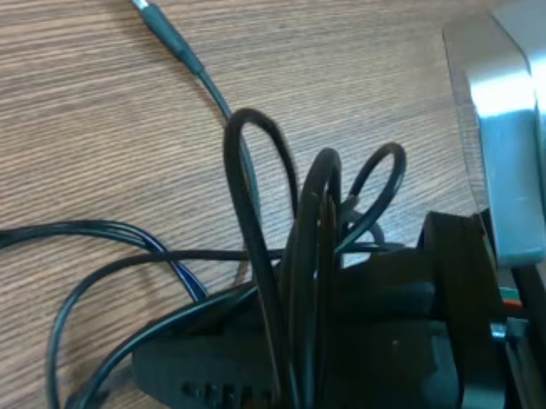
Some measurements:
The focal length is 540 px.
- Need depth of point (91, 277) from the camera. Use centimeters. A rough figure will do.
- It's 22cm away.
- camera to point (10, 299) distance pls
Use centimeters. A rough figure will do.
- Around 20cm.
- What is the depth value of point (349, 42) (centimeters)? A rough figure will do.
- Estimated at 33cm.
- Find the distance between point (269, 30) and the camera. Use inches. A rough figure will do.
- Roughly 12in.
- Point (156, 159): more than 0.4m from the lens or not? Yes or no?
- no
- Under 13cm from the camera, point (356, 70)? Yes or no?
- no
